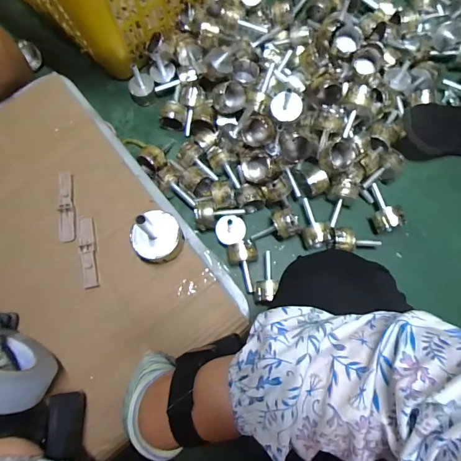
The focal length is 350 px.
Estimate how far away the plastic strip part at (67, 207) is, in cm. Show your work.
Endpoints: (65, 172), (67, 242)
Actual size ≈ 9.9 cm
Size in the image = √((67 − 65)² + (242 − 172)²) = 70 px
Depth = focal length × actual size / size in the image = 350 × 9.9 / 70 = 49.5 cm
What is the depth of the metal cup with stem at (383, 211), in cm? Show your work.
Endpoints: (375, 182), (384, 232)
Actual size ≈ 11.2 cm
Size in the image = √((384 − 375)² + (232 − 182)²) = 51 px
Depth = focal length × actual size / size in the image = 350 × 11.2 / 51 = 76.9 cm
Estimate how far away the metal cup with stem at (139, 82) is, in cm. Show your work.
Endpoints: (137, 67), (137, 104)
Actual size ≈ 8.9 cm
Size in the image = 104 − 67 = 37 px
Depth = focal length × actual size / size in the image = 350 × 8.9 / 37 = 84.2 cm
